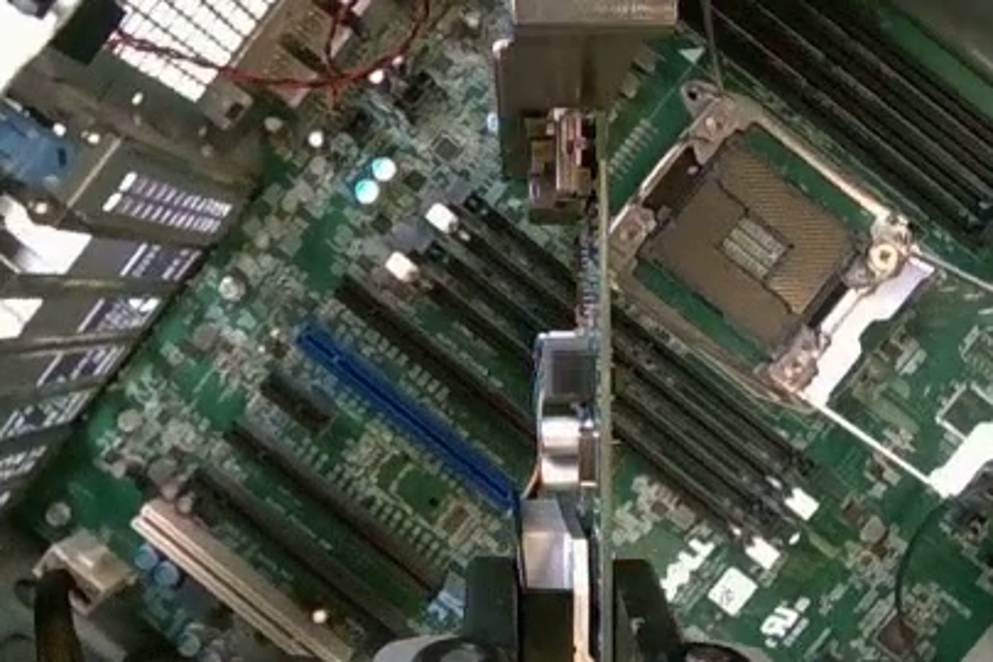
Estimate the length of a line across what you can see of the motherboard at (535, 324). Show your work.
True span ≈ 29.5 cm
Edge pixels: (265, 111), (957, 658)
Span in pixels = √((957 − 265)² + (658 − 111)²) = 882 px
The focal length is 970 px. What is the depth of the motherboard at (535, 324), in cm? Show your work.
Distance from the camera = focal length × true span / span in pixels = 970 × 29.5 / 882 = 32.4 cm
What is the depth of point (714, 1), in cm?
31.8
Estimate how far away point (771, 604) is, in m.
0.322
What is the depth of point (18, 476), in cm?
31.8
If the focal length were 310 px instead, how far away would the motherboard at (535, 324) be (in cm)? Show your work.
Distance from the camera = focal length × true span / span in pixels = 310 × 29.5 / 882 = 10.4 cm
